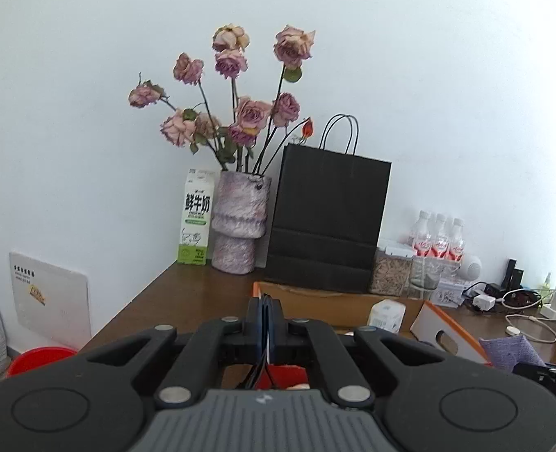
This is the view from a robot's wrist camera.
I need to know if the surface at (x=237, y=248) is closer than 90 centimetres to the camera. Return a boolean. True
How far does the surface at (x=391, y=95) lie from the point of view of this shot in cm? Leave out the unit. 75.2
Please compare the surface at (x=129, y=112) and the surface at (x=299, y=67) and say which is nearer to the camera. surface at (x=299, y=67)
From where this photo was taken, how far away is the surface at (x=317, y=367) in cm? Leave out the unit. 7.3
nearer the camera? the surface at (x=226, y=204) or the surface at (x=137, y=354) surface at (x=137, y=354)
How far is the surface at (x=299, y=67) located from the surface at (x=317, y=367) in cm? Leave out the unit. 55.8
